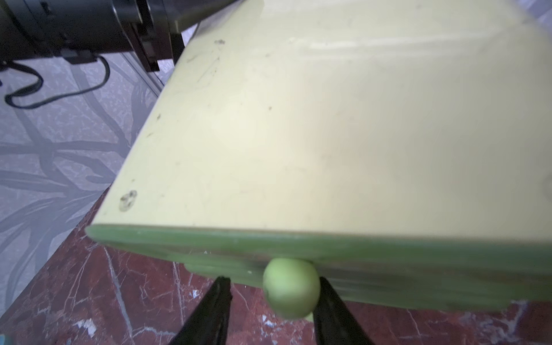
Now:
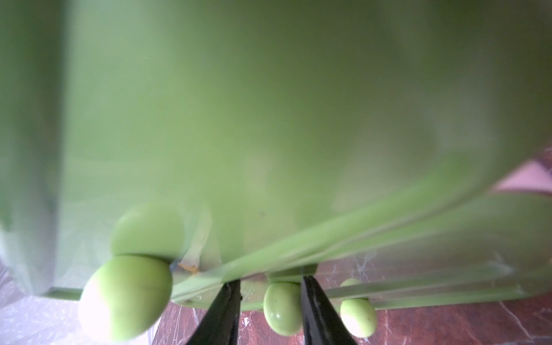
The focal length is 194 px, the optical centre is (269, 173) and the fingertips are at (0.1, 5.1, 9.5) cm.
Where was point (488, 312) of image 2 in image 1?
[403, 317]
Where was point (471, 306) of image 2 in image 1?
[392, 310]
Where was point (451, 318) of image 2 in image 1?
[382, 317]
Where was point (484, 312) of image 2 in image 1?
[401, 316]
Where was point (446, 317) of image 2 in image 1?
[378, 316]
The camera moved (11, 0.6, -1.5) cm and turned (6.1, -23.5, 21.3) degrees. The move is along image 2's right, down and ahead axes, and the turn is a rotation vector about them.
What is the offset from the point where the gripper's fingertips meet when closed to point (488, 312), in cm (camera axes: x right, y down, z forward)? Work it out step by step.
Match in image 1: (403, 317)
Lens distortion: small
Without the rotation = (403, 317) rotated by (-6.1, 23.5, -21.3) degrees = (726, 341)
Shift in x = 726 - 488 = 238 px
Pixels from centre = 726 - 269 = 457 px
Depth = (focal length * move right - pixels from centre * move ahead) / shift = (194 * 11 - 457 * (-1.5)) / 238 = (2134 - (-685.5)) / 238 = 2819.5 / 238 = 11.8 cm
Right of the camera ~ 13.3 cm
Down from the camera ~ 7.9 cm
Offset = (right, down, depth) - fingertips = (13.3, 7.9, 11.8) - (0.1, 5.1, 9.5) = (13.2, 2.8, 2.3) cm
Between the fingers? no
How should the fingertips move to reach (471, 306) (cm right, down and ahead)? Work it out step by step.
Match in image 1: (392, 310)
Lens distortion: small
Without the rotation = (392, 310) rotated by (-6.1, 23.5, -21.3) degrees = (682, 329)
Shift in x = 682 - 471 = 211 px
Pixels from centre = 682 - 269 = 413 px
Depth = (focal length * move right - pixels from centre * move ahead) / shift = (194 * 11 - 413 * (-1.5)) / 211 = (2134 - (-619.5)) / 211 = 2753.5 / 211 = 13.0 cm
Right of the camera ~ 13.6 cm
Down from the camera ~ 8.3 cm
Offset = (right, down, depth) - fingertips = (13.6, 8.3, 13.0) - (0.1, 5.1, 9.5) = (13.5, 3.2, 3.5) cm
Between the fingers? no
